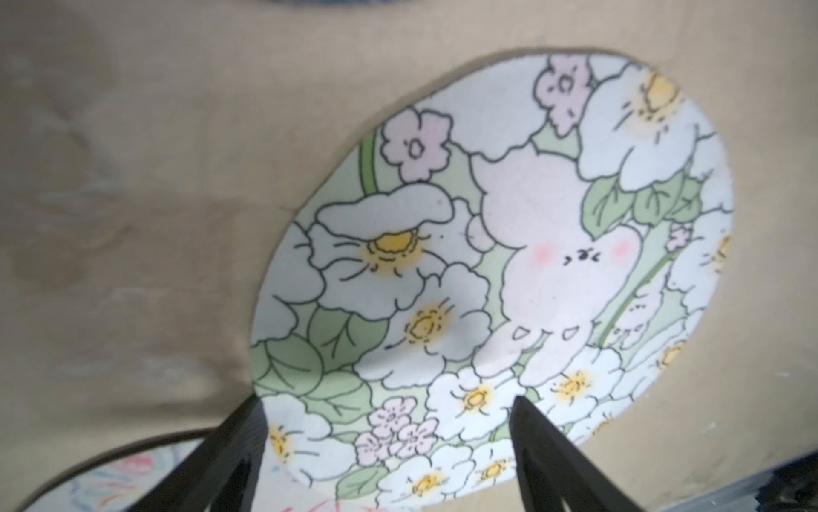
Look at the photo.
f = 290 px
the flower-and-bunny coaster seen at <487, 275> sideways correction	right 27 mm
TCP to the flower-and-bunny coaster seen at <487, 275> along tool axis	12 mm
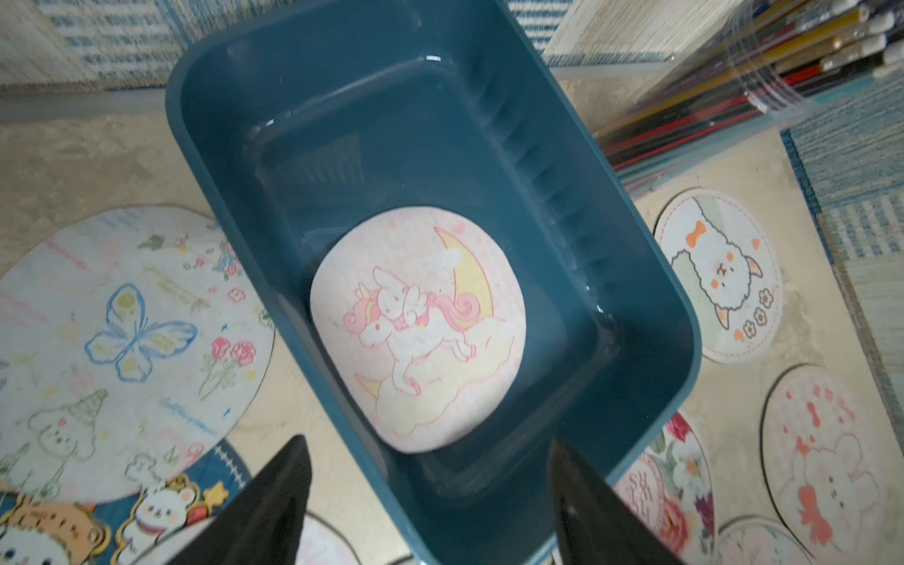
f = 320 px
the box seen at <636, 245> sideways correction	right 148 mm
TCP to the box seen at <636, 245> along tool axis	162 mm
